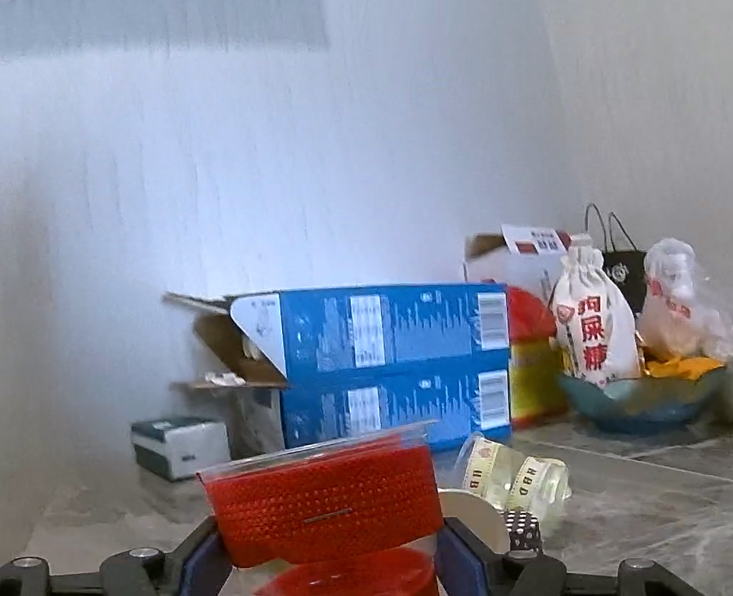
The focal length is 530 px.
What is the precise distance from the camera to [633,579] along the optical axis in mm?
80

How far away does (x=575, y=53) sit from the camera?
1112mm

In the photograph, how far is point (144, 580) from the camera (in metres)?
0.080

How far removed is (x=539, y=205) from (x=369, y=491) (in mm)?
1055

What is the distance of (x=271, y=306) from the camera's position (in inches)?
20.92

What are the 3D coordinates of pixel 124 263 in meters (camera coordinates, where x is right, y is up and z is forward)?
(-0.336, 0.058, 0.699)

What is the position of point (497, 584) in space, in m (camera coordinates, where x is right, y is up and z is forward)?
(0.027, -0.055, 0.092)

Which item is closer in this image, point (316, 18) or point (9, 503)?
point (9, 503)

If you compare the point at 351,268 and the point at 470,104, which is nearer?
the point at 351,268

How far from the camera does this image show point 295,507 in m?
0.121

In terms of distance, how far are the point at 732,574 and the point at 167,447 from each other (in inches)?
22.17

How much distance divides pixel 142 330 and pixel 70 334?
103 millimetres

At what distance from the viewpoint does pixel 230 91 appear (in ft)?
2.621

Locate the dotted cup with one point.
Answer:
(522, 533)

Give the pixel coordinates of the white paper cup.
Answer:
[468, 515]

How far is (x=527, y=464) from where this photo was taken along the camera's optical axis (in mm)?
337

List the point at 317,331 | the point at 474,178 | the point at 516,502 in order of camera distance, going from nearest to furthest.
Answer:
the point at 516,502
the point at 317,331
the point at 474,178

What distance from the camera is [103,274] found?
2.244 feet

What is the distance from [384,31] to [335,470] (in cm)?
100.4
